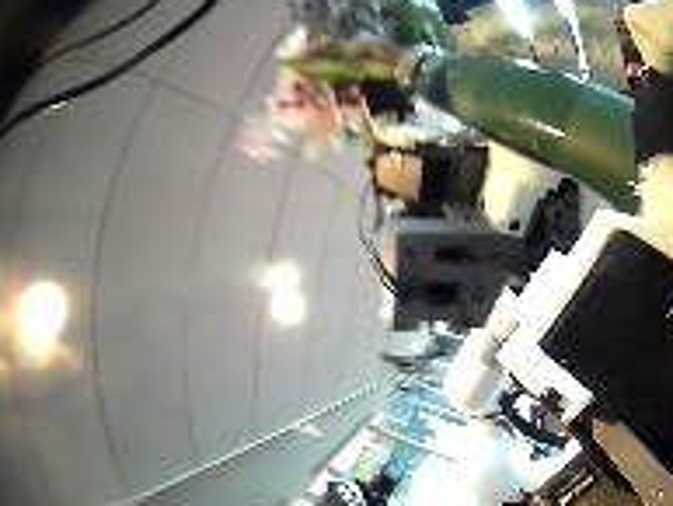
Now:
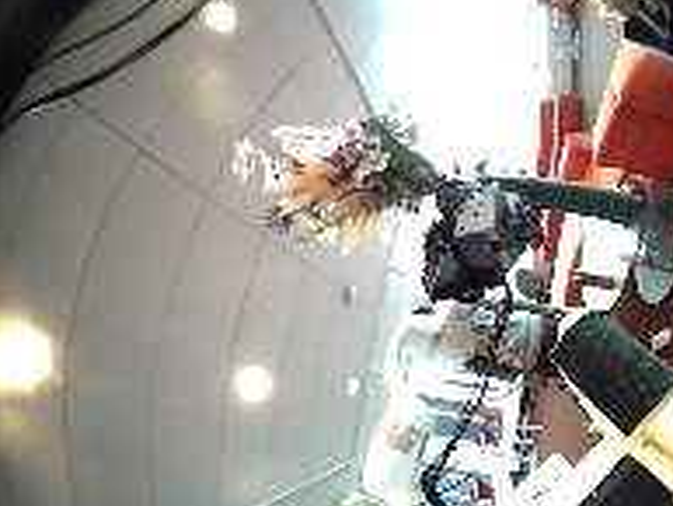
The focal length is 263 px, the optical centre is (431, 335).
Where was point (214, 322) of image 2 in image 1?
[247, 243]
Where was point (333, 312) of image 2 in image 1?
[368, 230]
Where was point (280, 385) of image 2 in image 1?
[315, 305]
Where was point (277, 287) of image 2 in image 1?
[311, 204]
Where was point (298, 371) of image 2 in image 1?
[333, 290]
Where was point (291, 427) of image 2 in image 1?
[325, 346]
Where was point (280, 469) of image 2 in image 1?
[315, 387]
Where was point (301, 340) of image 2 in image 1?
[336, 259]
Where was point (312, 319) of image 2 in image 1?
[347, 237]
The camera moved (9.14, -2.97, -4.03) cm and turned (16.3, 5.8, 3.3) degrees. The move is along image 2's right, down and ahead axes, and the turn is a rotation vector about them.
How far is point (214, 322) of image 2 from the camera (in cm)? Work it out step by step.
Same point in image 1: (247, 243)
Lens distortion: too large to triangulate
Depth by eye ≈ 137.3 cm
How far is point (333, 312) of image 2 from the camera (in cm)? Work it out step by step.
Same point in image 1: (368, 230)
Lens distortion: small
Without the rotation = (368, 230) rotated by (-16.3, -5.8, -3.3) degrees = (340, 312)
Parallax in x = 340 − 333 = 7 px, too small to triangulate
Depth by eye ≈ 258.4 cm
